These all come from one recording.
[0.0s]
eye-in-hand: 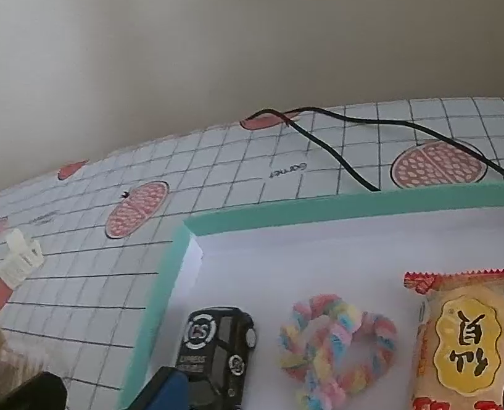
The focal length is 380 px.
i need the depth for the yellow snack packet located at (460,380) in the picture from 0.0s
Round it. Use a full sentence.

The depth of the yellow snack packet located at (460,380) in the picture from 0.0s is 12 cm.

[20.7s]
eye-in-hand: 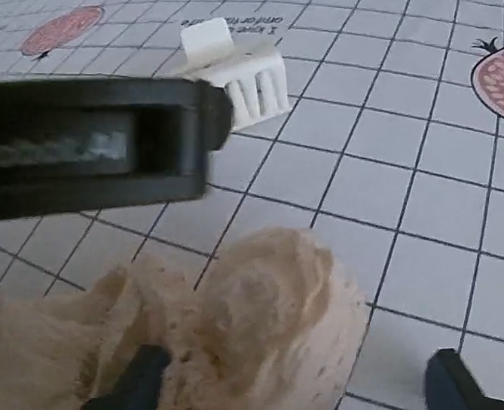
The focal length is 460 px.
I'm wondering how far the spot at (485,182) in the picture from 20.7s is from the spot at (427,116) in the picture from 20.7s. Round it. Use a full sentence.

The spot at (485,182) in the picture from 20.7s lies at a distance from the spot at (427,116) in the picture from 20.7s of about 5 cm.

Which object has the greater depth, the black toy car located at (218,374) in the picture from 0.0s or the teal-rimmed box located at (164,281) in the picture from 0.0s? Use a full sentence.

Of the two, the black toy car located at (218,374) in the picture from 0.0s and the teal-rimmed box located at (164,281) in the picture from 0.0s, the farther is the teal-rimmed box.

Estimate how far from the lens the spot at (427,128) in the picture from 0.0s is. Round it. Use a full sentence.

From the lens, the spot at (427,128) in the picture from 0.0s is about 28 cm away.

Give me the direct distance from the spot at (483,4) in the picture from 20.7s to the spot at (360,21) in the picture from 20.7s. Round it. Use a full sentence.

The distance separating the spot at (483,4) in the picture from 20.7s and the spot at (360,21) in the picture from 20.7s is roughly 9 cm.

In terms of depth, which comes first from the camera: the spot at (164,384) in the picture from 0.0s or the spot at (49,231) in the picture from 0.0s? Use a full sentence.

Comparing how far the spot at (164,384) in the picture from 0.0s and the spot at (49,231) in the picture from 0.0s are from the camera, the nearer is the spot at (164,384) in the picture from 0.0s.

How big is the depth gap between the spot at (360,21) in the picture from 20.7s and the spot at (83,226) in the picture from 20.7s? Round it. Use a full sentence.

The extra depth of the spot at (360,21) in the picture from 20.7s over the spot at (83,226) in the picture from 20.7s is 6 cm.

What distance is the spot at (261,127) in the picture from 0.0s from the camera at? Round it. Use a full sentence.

As far as I can tell, the spot at (261,127) in the picture from 0.0s is 37 cm from the camera.

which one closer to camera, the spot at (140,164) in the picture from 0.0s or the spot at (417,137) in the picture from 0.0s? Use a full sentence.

Between the spot at (417,137) in the picture from 0.0s and the spot at (140,164) in the picture from 0.0s, the nearer to the camera turns out to be the spot at (417,137) in the picture from 0.0s.

